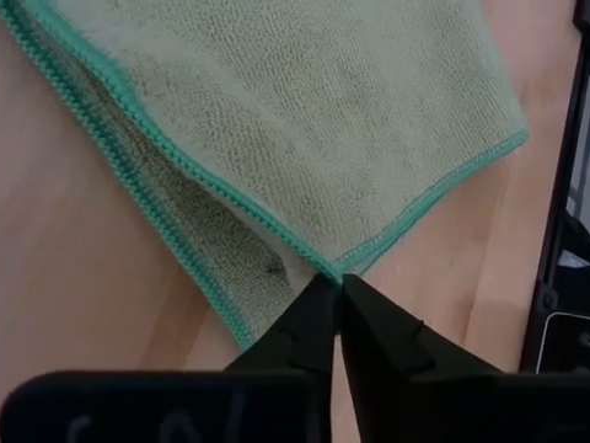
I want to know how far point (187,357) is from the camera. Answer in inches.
5.1 in
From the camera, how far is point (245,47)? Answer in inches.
5.7 in
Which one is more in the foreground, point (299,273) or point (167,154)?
point (167,154)
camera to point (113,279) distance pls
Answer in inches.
4.7 in
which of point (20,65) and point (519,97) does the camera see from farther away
point (519,97)
